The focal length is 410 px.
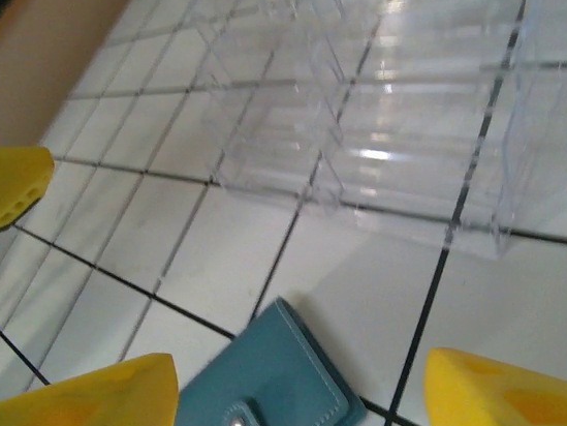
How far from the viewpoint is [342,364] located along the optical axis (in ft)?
0.682

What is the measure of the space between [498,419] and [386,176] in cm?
19.5

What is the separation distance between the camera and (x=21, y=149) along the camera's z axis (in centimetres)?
26.8

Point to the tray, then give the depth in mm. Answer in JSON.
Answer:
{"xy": [372, 125], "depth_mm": 269}

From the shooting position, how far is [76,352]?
33.2 cm

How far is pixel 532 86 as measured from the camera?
0.722 feet

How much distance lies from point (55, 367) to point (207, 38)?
357mm

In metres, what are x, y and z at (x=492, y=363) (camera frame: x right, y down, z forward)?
(0.042, 0.030, 0.079)

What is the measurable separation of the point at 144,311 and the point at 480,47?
0.969ft

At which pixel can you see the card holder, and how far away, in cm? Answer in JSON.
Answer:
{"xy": [268, 404], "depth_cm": 20.3}

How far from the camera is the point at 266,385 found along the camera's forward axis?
0.685 ft

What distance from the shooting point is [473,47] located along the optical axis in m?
0.254

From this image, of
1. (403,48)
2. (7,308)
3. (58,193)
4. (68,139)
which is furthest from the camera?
(68,139)

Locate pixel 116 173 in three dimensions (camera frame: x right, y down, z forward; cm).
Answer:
(-17.6, -4.2, 43.2)

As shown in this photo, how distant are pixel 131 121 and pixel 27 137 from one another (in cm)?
28.5

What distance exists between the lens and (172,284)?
12.03 inches

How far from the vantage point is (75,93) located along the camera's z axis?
0.613 metres

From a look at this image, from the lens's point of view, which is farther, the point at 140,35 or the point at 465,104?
the point at 140,35

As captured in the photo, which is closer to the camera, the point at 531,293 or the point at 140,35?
the point at 531,293
